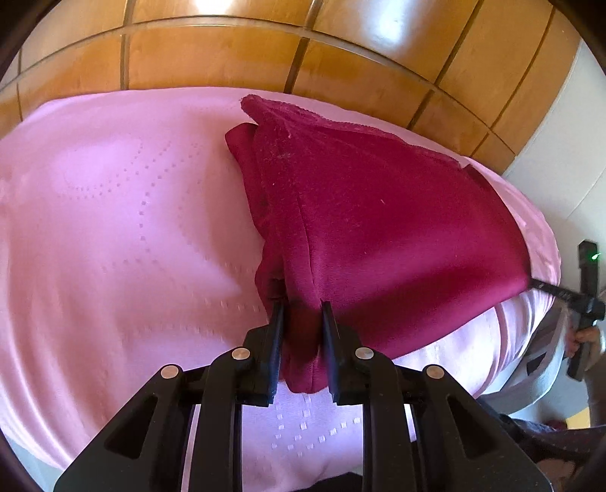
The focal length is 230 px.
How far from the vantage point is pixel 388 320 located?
124 mm

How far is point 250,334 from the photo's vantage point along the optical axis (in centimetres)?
8.8

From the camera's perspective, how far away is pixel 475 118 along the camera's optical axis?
556 millimetres

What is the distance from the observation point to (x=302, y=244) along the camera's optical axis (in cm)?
11.5

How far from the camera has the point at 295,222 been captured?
0.394 feet

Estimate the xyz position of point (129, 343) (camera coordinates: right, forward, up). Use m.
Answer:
(-0.094, 0.092, -0.049)

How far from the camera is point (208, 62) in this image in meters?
0.337

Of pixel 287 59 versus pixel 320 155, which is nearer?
pixel 320 155

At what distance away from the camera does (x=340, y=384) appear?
0.065m

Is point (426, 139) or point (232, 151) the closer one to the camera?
point (232, 151)

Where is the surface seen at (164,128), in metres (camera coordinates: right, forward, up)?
(-0.164, 0.208, 0.144)

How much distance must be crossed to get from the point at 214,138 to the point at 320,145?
0.389 ft

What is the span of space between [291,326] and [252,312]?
0.097ft

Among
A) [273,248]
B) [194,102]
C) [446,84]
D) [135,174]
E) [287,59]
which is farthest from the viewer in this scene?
[446,84]

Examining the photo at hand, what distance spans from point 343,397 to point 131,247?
0.486 feet

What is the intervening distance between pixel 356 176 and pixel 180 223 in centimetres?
13.1

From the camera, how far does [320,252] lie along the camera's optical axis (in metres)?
0.121
